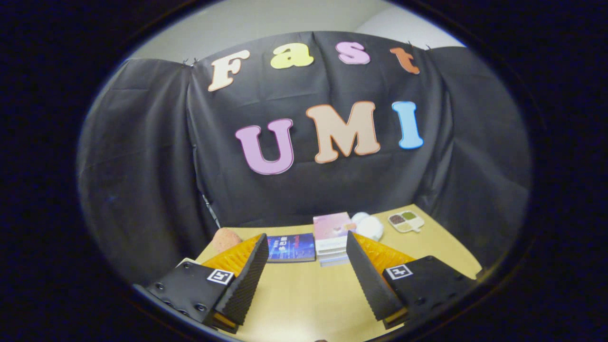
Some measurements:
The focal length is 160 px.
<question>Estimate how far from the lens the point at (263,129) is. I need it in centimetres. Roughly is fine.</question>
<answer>52 centimetres</answer>
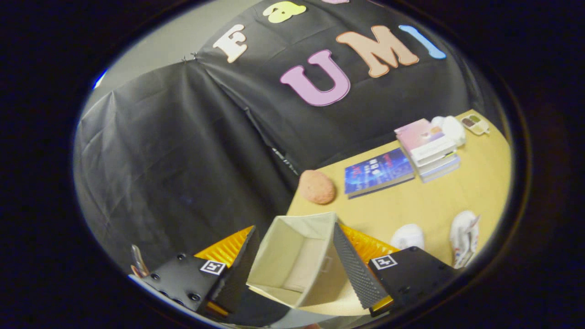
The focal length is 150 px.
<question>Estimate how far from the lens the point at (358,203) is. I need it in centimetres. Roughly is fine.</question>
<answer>48 centimetres</answer>
